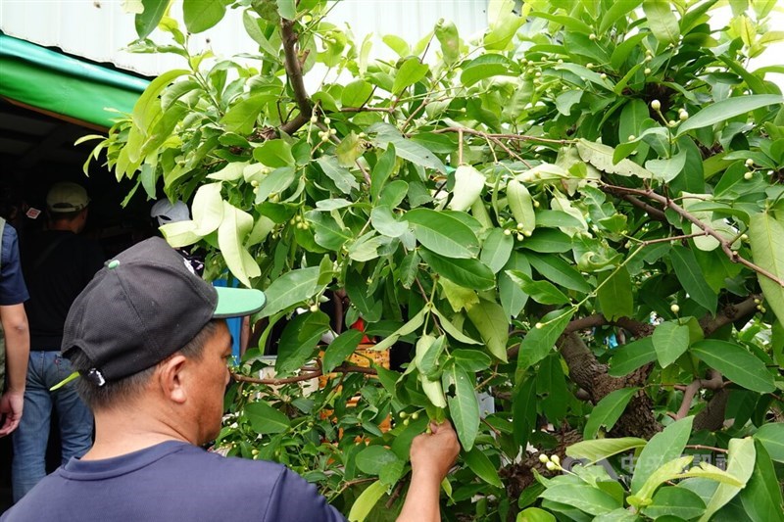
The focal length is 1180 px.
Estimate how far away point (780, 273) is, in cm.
179.3
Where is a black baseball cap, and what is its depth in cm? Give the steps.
Position in the image: (146, 309)
Edge pixels: (62, 345), (260, 290)
Span in the image = sqrt((260 - 62)^2 + (345 - 290)^2) = 205 px
Real span ≈ 31.7 cm
Distance = focal length * real span / span in the image = 1180 * 31.7 / 205 = 182.5 cm
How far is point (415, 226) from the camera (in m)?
1.79
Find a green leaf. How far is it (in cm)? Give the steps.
Position in the image: (235, 244)
Edge pixels: (227, 202), (246, 286)
Span in the image = sqrt((246 - 227)^2 + (286 - 202)^2) = 86 px
Real span ≈ 14.1 cm
Distance = focal length * real span / span in the image = 1180 * 14.1 / 86 = 193.5 cm
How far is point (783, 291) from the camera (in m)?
1.78
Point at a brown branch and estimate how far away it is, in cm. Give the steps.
Position in the image: (306, 376)
Edge pixels: (235, 380), (374, 370)
Span in the image = sqrt((374 - 235)^2 + (380 - 370)^2) = 139 px
Real span ≈ 26.3 cm
Distance = focal length * real span / span in the image = 1180 * 26.3 / 139 = 223.3 cm
